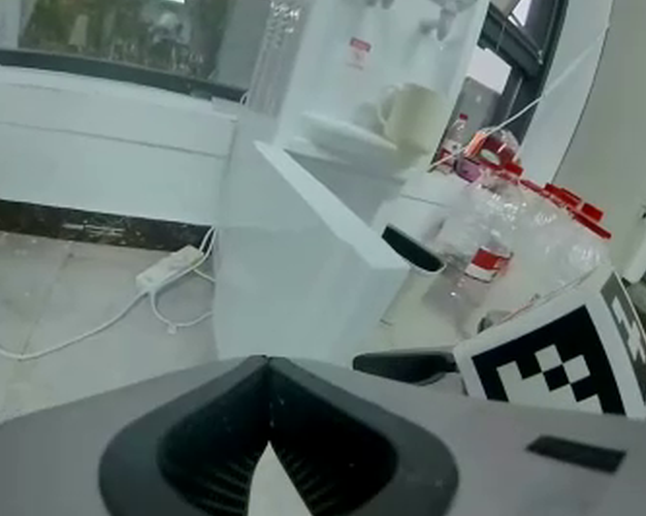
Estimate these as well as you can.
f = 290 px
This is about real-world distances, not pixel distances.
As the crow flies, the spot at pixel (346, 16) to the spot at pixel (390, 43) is 9 centimetres.
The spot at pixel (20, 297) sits 40 centimetres from the camera.
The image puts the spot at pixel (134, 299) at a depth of 54 centimetres.
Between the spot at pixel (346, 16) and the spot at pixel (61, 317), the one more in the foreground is the spot at pixel (346, 16).
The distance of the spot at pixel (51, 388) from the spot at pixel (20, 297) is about 23 centimetres.
